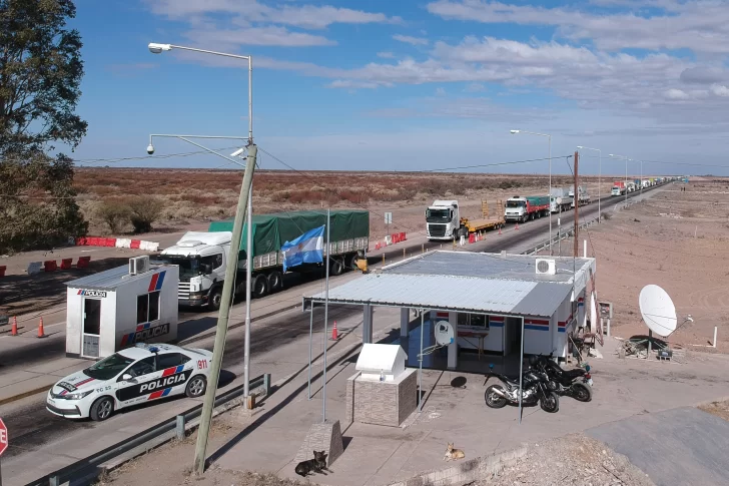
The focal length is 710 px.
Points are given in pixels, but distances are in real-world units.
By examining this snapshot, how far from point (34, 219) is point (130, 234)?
29.1 meters

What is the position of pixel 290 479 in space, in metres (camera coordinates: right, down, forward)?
(-1.29, 4.13, 12.46)

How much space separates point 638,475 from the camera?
13219 mm

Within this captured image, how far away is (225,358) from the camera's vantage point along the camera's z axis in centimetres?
2114

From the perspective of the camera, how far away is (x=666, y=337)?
919 inches

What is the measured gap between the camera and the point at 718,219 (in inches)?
3118

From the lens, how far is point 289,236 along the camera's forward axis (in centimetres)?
3278

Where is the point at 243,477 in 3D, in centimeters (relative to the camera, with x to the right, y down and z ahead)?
(-214, 415, 1263)

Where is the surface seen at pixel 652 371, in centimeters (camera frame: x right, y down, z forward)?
(805, 358, 1992)

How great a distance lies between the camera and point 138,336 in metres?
21.2

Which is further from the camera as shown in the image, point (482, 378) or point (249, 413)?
point (482, 378)

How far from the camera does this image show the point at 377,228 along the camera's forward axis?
65.9 m

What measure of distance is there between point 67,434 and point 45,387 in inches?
151

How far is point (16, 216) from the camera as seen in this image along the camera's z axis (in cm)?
2844

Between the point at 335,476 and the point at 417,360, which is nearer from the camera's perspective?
the point at 335,476

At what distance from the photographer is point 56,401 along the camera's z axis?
15.4 meters

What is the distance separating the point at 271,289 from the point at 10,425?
1774cm

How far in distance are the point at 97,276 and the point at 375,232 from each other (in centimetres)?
4204

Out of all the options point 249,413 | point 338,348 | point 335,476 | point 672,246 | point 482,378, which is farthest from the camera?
point 672,246

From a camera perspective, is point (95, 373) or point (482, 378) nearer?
point (95, 373)

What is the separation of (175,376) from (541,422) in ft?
27.9

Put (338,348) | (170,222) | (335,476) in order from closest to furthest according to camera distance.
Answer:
(335,476)
(338,348)
(170,222)

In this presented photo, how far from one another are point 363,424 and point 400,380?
1230mm
